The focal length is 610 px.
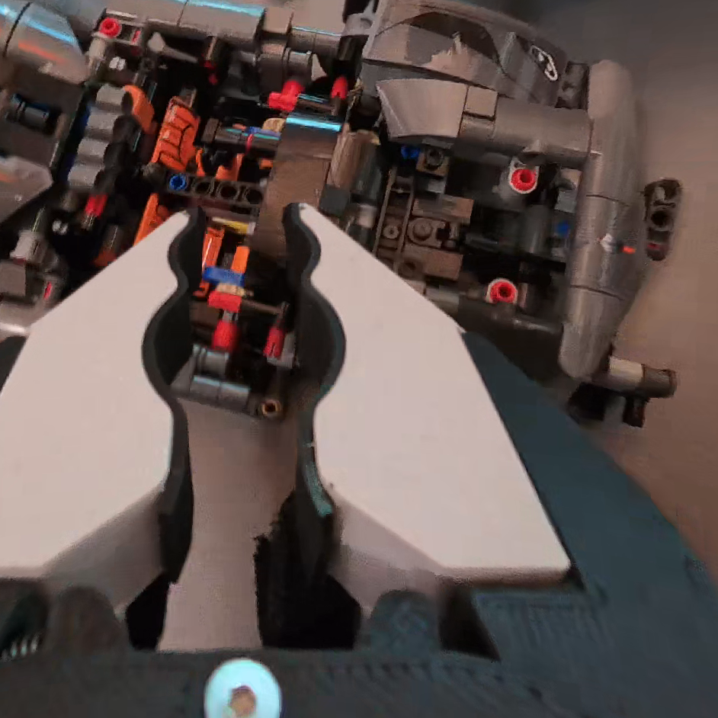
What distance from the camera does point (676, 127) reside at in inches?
8.40

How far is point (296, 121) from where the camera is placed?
0.551 feet

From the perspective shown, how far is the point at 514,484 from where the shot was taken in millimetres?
78

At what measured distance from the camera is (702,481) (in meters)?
0.198

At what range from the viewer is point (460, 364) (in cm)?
9.4

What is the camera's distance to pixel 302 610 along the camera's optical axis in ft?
0.614

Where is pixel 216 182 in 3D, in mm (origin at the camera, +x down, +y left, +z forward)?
(-52, 43, 170)

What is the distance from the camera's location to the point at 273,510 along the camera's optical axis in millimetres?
194

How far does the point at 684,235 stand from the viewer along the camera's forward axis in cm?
20.8

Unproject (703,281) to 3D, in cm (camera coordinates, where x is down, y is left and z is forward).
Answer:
(-2.6, -10.0, 20.7)

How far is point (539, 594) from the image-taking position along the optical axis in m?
0.069

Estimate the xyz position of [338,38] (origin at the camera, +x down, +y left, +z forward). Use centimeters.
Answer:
(-10.0, 0.7, 18.1)
